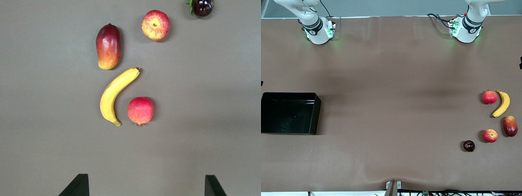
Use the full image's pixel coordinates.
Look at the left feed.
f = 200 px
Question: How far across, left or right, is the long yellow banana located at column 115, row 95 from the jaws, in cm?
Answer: 11.8 left

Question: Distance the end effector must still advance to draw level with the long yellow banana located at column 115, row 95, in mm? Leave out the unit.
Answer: 426

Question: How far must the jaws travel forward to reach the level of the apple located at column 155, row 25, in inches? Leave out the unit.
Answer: 14.3

